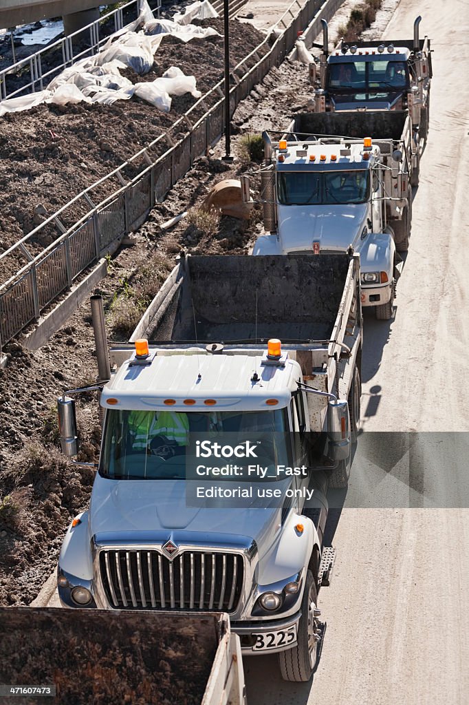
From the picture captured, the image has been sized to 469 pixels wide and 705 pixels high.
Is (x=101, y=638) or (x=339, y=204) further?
(x=339, y=204)

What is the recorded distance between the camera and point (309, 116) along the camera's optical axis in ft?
67.9

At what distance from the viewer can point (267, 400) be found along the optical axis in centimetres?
860

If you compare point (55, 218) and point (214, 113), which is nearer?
point (55, 218)

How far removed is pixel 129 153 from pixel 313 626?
17.8m

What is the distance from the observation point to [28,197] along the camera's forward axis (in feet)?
67.2

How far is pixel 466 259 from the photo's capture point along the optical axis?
18750 mm

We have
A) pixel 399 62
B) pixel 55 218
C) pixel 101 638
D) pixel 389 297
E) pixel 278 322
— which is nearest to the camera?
pixel 101 638

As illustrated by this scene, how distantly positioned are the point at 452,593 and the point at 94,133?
17.8m

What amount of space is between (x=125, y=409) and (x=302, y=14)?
33.3m

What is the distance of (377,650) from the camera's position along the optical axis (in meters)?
8.97

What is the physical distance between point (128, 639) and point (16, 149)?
56.2 feet

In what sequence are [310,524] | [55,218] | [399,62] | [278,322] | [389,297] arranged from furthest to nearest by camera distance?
[399,62], [55,218], [389,297], [278,322], [310,524]

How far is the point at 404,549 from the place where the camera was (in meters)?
10.4

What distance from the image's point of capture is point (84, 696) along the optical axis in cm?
728

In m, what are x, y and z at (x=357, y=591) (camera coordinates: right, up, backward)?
(1.26, -2.46, -9.82)

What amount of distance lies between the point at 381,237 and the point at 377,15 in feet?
94.2

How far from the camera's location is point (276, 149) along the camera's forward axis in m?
17.6

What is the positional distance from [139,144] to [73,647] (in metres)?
19.2

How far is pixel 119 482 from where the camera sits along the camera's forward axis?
346 inches

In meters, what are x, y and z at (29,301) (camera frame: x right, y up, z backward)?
(-3.40, 0.85, -15.80)

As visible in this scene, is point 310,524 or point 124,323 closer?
point 310,524

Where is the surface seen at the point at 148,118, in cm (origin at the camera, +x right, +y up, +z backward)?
(-241, 653, -2662)
